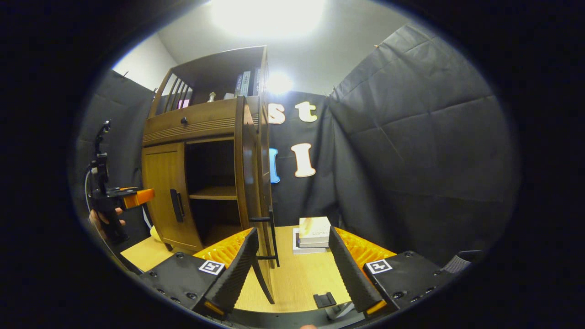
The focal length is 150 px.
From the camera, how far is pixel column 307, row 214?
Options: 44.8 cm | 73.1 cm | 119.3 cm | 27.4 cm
119.3 cm
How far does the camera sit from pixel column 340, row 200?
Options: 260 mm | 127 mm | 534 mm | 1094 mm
1094 mm
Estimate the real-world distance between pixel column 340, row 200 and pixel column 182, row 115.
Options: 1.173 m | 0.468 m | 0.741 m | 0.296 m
1.173 m
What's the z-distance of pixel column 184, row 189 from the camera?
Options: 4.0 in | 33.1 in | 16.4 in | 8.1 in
16.4 in
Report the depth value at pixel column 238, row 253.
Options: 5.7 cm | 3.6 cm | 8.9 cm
8.9 cm
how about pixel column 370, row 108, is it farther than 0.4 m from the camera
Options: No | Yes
Yes
